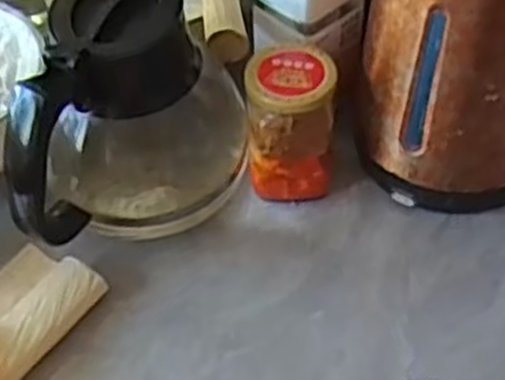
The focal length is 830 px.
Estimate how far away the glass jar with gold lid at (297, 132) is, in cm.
62.0
